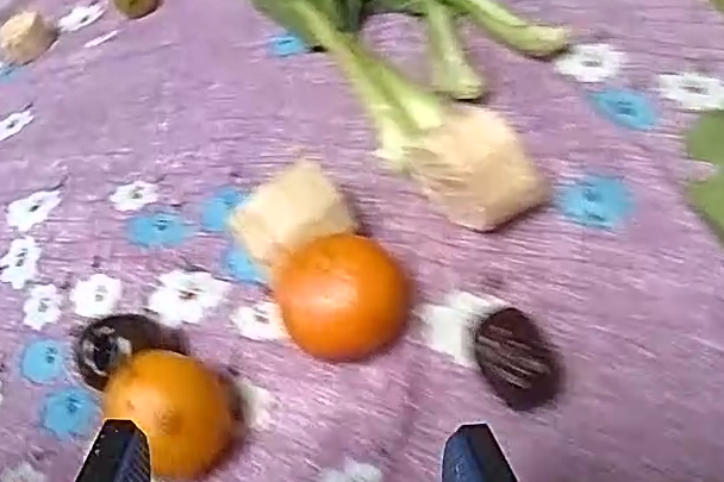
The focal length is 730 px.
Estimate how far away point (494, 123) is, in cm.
19.5
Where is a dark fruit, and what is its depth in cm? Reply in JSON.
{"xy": [516, 357], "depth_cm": 16.5}
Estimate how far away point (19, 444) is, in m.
0.213
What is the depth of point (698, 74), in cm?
22.7
